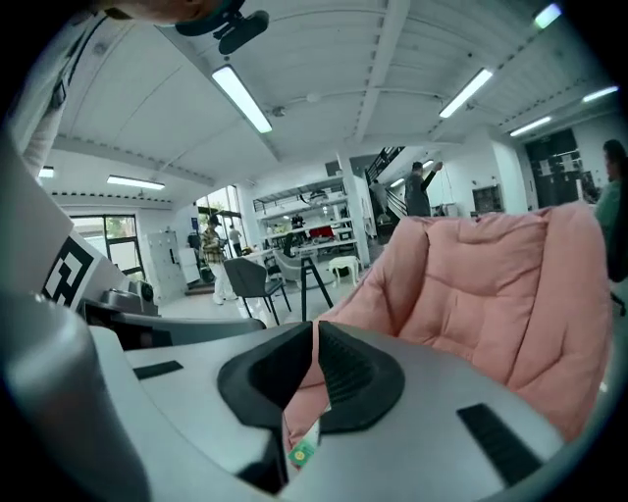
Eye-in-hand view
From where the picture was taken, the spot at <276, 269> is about 239 cm away.
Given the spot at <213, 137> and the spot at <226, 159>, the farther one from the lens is the spot at <226, 159>.
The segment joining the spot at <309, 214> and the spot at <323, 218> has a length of 30 cm.
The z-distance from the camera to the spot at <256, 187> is 379 cm.
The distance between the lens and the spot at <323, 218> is 304 cm.
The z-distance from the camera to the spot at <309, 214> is 300 cm.
